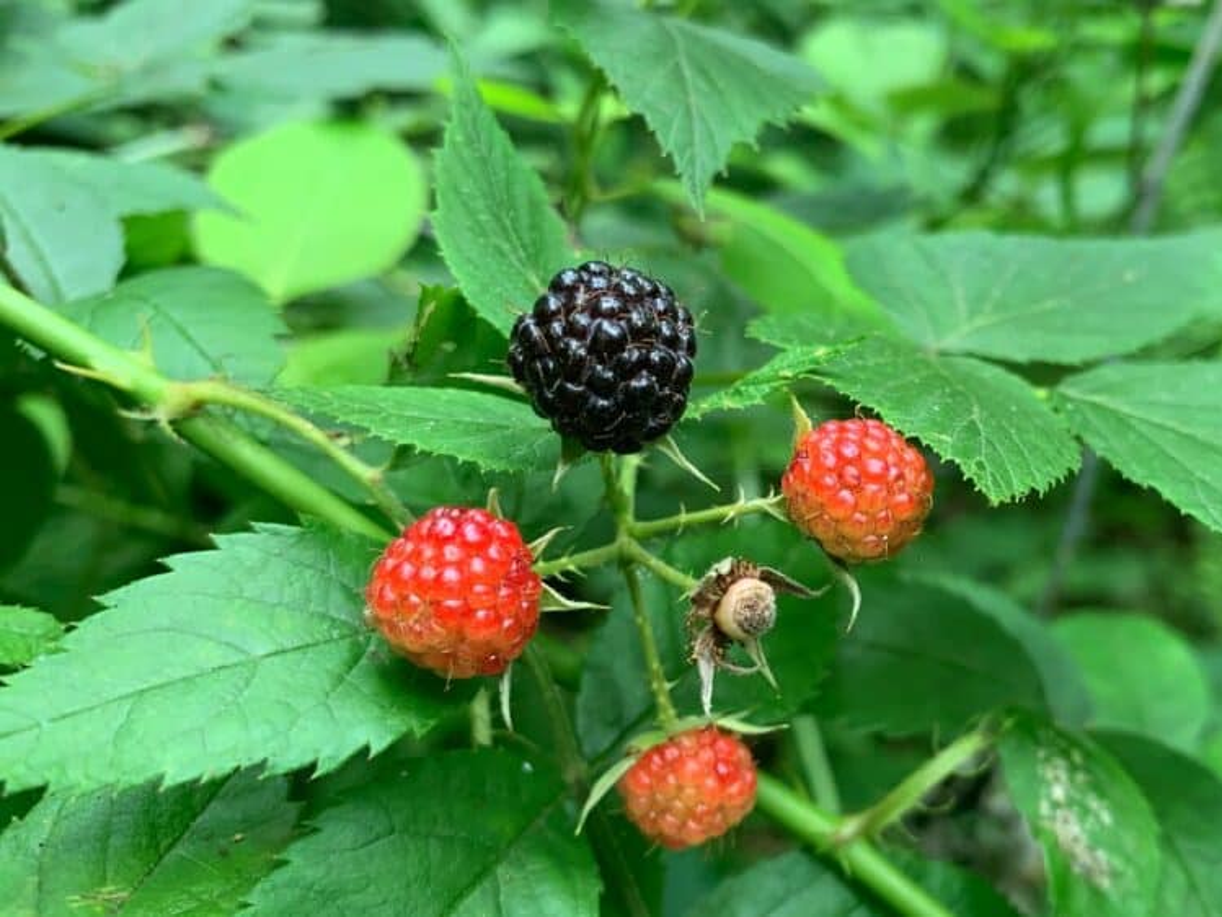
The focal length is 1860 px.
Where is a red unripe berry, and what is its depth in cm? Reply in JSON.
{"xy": [457, 591], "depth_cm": 12.0}
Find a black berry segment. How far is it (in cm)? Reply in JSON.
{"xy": [606, 356], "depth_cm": 12.1}
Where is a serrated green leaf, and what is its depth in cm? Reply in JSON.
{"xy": [1031, 292], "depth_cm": 17.9}
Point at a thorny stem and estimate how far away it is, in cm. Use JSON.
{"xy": [635, 589], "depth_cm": 13.4}
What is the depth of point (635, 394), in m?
0.125
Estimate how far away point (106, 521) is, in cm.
20.8
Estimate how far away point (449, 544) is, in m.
0.124
